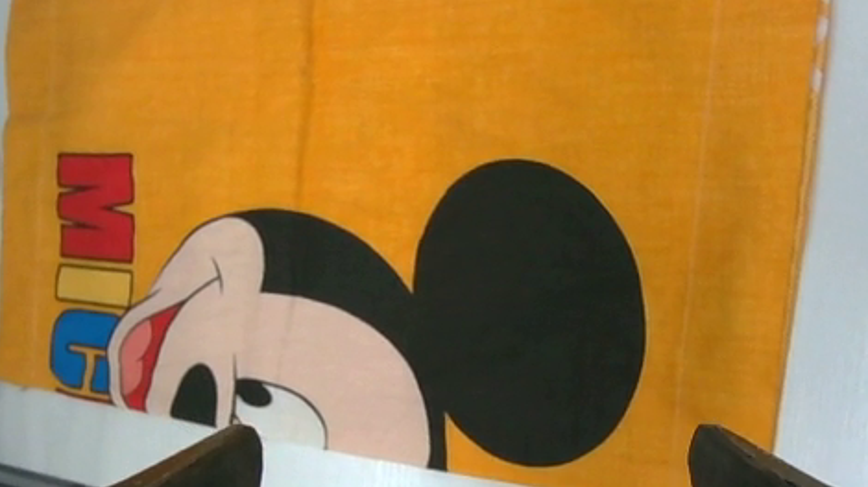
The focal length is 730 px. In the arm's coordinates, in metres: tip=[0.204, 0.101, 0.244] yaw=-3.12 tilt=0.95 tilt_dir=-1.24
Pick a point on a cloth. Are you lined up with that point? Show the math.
Cloth: pixel (414, 176)
Where the gripper would land if lowered vertically: (659, 384)
Error right in the image ≈ -0.137 m
Error up in the image ≈ 0.116 m
Image right, in the arm's axes = (cos(yaw), sin(yaw)) = (cos(-3.12), sin(-3.12)) = (-1.000, -0.022)
Image up, in the arm's axes = (-sin(yaw), cos(yaw)) = (0.022, -1.000)
Move = error right × image right + error up × image up = -0.137 × (-1.000, -0.022) + 0.116 × (0.022, -1.000) = (0.140, -0.113) m
Goal = tip + move = (0.204, 0.101) + (0.140, -0.113) = (0.344, -0.012) m
Length of the move = √(0.140² + (-0.113)²) = 0.180 m
Lined up (within 0.02 m)? 0.180 ≥ 0.02, so no
